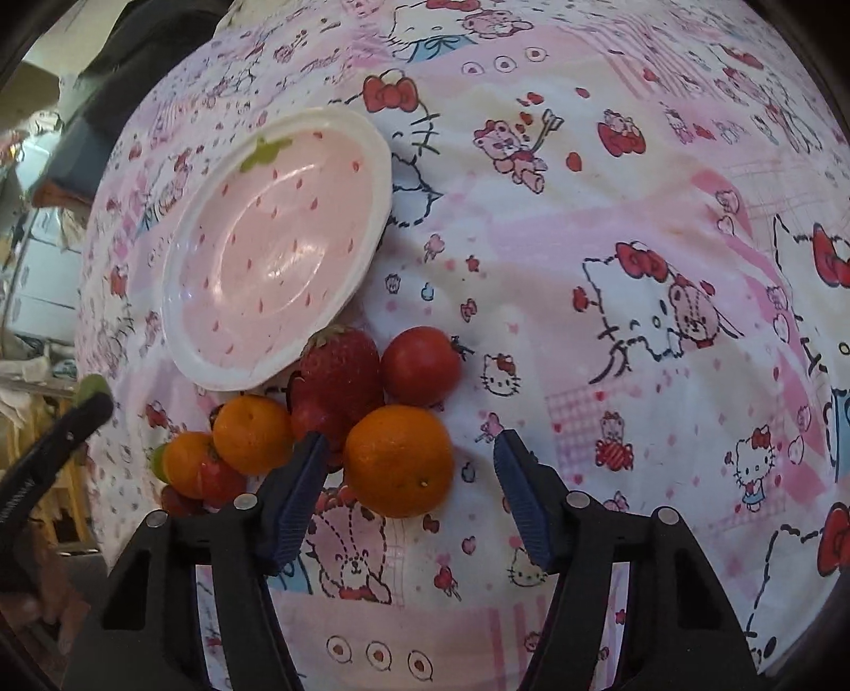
Query: Could a parallel gripper set to 2 centimetres close around the orange located at (399, 464)?
[a] Yes
[b] No
Result: [b] No
Query: Which is at less depth: the red tomato located at (420, 365) or the orange located at (399, 464)?
[a] the red tomato
[b] the orange
Result: [b] the orange
Query: Guess how far the pink strawberry-patterned bowl is from the lens.
[a] 12.7 centimetres
[b] 19.5 centimetres
Result: [b] 19.5 centimetres
Query: What's the minimum gripper opening that fits around the red tomato located at (420, 365)?
[a] 3.1 centimetres
[b] 1.5 centimetres
Result: [a] 3.1 centimetres
Query: How far is the pink strawberry-patterned bowl located at (275, 241) from the pink cartoon-cat sheet located at (621, 217)?
[a] 13.3 centimetres
[b] 20.0 centimetres
Result: [b] 20.0 centimetres
